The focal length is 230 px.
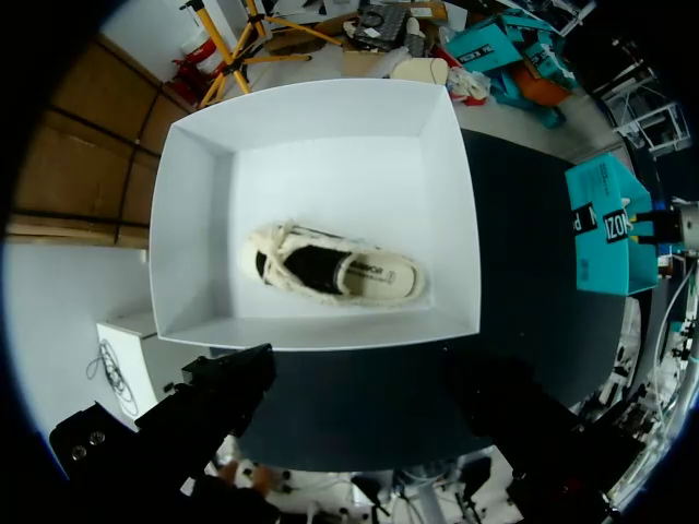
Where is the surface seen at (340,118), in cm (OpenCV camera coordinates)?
(-2.9, -22.2, 28.2)

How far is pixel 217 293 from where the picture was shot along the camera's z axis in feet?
1.103

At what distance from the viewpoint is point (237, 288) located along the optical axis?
13.28 inches

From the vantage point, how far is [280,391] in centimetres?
34.4

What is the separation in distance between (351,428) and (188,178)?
0.503 metres

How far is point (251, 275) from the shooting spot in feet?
0.966

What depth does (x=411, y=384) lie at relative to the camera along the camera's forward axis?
350 mm

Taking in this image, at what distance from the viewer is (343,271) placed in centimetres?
26.2

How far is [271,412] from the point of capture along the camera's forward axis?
344 millimetres

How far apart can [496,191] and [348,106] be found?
0.291 meters

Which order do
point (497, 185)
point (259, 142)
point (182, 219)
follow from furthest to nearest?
point (497, 185) → point (259, 142) → point (182, 219)

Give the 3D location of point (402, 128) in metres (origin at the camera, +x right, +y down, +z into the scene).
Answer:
(0.068, -0.228, 0.314)

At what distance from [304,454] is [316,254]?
0.403 meters

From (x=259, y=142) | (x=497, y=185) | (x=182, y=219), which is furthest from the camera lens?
(x=497, y=185)

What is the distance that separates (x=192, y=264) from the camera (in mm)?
287

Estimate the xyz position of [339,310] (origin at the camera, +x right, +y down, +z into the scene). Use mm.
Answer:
(-31, 60, 342)

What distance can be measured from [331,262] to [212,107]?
0.880 feet

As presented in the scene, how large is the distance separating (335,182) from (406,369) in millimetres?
320

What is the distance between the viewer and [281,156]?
0.336 m

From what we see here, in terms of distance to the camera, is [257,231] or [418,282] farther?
[418,282]

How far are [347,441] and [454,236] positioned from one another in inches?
15.75

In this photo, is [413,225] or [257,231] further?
[413,225]
